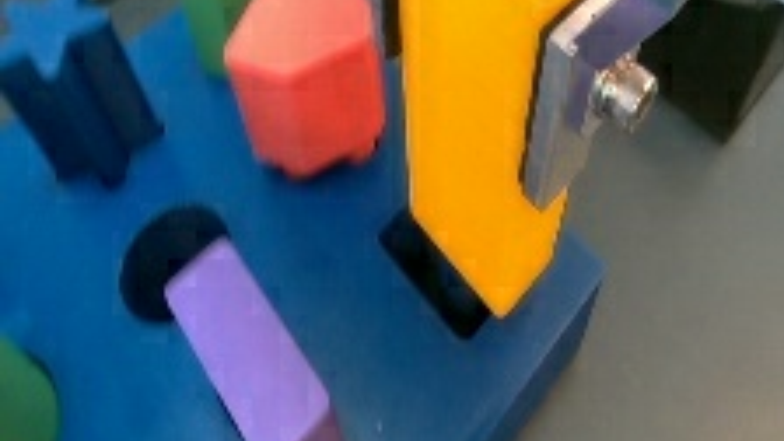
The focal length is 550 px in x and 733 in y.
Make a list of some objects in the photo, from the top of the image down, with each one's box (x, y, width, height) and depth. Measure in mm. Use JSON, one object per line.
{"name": "black plastic part", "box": [119, 206, 109, 116], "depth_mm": 238}
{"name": "black plastic part", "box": [382, 210, 108, 130], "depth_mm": 250}

